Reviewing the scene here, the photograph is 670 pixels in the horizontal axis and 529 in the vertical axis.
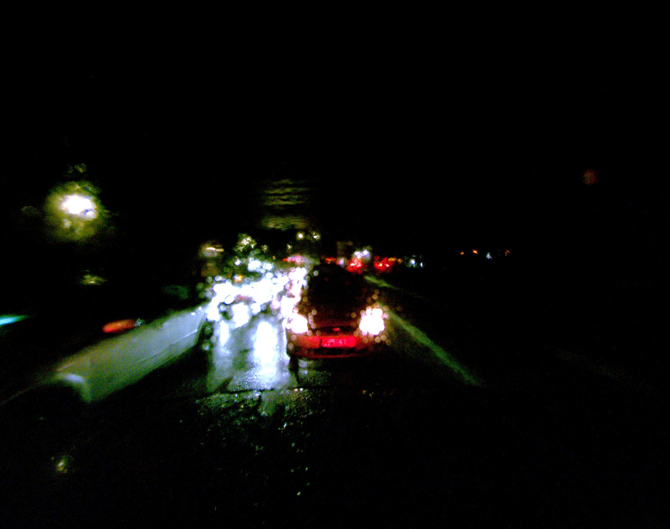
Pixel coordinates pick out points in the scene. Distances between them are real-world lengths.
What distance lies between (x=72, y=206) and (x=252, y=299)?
1011cm

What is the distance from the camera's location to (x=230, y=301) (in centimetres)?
802

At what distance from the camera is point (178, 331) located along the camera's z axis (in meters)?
3.55

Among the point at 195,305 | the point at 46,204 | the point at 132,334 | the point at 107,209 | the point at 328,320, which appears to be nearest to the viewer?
the point at 132,334

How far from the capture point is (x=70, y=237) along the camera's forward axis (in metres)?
10.7

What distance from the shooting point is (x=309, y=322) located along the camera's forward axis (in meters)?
3.66

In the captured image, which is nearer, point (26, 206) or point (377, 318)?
point (377, 318)

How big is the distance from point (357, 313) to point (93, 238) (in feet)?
48.5

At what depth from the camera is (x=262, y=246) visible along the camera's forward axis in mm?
75426

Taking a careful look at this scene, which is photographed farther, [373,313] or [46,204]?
[46,204]

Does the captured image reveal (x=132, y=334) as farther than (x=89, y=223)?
No

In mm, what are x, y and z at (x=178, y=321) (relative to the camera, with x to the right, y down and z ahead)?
(-2427, 844, 3621)

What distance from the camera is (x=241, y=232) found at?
23.6 meters

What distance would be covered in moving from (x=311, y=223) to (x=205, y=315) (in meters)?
15.7

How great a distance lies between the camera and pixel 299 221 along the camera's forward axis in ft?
61.2

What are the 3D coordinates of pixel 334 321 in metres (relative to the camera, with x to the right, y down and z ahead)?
(-0.03, 0.85, 3.70)

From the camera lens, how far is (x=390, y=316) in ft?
22.2

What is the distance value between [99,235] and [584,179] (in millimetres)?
17661

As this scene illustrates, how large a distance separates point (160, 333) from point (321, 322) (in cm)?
221

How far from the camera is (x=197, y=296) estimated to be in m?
4.40

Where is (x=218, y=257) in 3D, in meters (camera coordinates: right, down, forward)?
(-12.25, -0.96, 24.38)

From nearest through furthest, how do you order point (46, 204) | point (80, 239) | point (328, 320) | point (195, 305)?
point (328, 320) → point (195, 305) → point (46, 204) → point (80, 239)

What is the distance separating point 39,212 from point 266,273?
9389mm
